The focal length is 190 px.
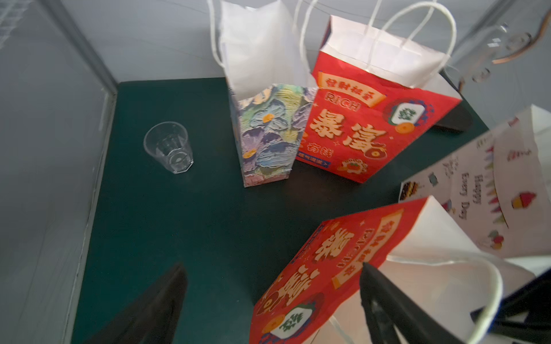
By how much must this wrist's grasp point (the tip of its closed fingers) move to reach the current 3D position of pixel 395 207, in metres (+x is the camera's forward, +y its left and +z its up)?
(0.107, -0.129, 0.010)

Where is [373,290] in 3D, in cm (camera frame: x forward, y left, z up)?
(8.4, -4.4, -5.1)

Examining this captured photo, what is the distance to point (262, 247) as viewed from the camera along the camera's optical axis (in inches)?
15.83

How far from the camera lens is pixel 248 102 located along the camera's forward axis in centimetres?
23.2

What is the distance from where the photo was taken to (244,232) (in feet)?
1.351

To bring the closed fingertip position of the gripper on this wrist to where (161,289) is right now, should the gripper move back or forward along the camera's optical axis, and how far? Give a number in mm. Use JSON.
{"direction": "back", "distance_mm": 19}

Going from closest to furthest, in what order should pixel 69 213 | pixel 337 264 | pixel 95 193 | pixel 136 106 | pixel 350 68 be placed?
pixel 337 264, pixel 350 68, pixel 69 213, pixel 95 193, pixel 136 106

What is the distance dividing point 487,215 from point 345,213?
0.229 metres

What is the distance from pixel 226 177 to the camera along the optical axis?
46.4cm

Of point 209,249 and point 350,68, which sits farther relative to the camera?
point 209,249

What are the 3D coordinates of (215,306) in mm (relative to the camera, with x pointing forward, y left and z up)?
(350, 104, -240)

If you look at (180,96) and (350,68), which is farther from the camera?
(180,96)

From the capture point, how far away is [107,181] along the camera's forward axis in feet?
1.418

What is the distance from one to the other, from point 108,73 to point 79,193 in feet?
1.073

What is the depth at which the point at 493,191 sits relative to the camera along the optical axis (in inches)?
10.55

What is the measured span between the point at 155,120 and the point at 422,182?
0.669 m

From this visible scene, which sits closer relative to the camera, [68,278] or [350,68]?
[350,68]

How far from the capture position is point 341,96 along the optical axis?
1.046 feet

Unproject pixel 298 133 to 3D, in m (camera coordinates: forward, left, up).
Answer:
(0.319, -0.044, 0.051)

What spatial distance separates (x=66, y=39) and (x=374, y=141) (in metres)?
0.702

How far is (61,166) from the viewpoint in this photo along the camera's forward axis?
38.7 centimetres

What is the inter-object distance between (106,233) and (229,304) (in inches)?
10.94

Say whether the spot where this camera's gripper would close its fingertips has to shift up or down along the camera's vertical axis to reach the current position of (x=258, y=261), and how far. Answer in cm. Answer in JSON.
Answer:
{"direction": "down", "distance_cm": 13.0}

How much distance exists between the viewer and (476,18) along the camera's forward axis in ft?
2.085

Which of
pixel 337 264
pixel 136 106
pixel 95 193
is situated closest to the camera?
pixel 337 264

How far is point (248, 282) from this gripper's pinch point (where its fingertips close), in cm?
32.3

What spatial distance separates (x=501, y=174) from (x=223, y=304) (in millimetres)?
475
